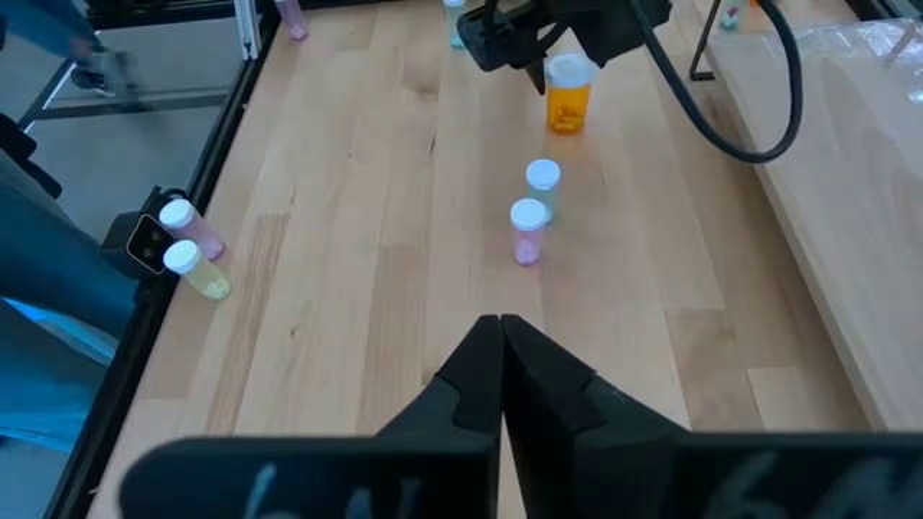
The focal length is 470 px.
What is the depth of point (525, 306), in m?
0.38
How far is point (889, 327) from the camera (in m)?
0.29
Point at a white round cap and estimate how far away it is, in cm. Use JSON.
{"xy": [183, 254], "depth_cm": 36.7}
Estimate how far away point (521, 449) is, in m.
0.09
